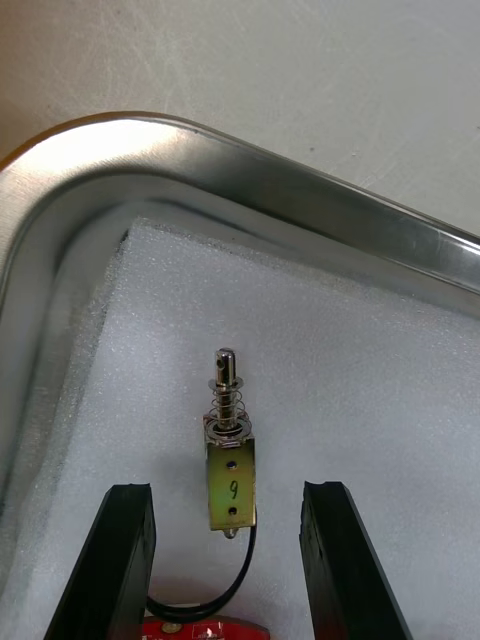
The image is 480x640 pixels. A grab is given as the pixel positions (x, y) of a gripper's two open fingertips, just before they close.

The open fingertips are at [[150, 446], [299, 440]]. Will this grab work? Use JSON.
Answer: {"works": true}

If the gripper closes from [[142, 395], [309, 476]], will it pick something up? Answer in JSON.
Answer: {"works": true}

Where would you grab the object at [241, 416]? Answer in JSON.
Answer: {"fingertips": [[166, 444], [285, 435]]}

